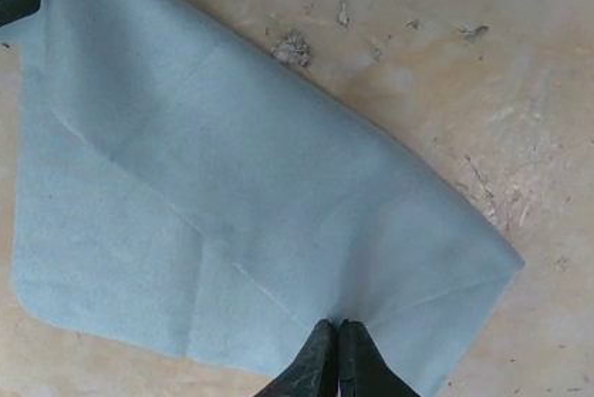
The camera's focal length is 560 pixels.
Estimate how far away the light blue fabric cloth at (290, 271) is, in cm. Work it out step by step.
True span ≈ 13.1 cm
Edges: (23, 104), (449, 371)
Span in pixels = √((449 − 23)² + (371 − 104)²) = 503 px
Distance from the camera = focal length × true span ÷ span in pixels = 560 × 13.1 ÷ 503 = 14.6 cm
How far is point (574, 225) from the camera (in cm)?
14.7
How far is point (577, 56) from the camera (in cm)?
13.3
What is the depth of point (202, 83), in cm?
12.9
